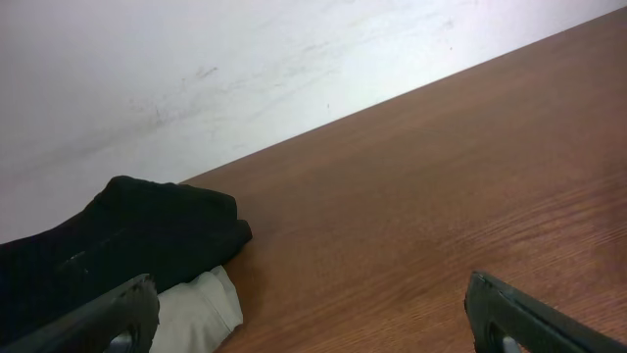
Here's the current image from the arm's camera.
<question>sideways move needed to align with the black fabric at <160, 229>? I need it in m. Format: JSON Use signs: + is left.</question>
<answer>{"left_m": 0.181}</answer>
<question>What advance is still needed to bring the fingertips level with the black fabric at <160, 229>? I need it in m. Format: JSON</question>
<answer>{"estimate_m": 0.233}</answer>
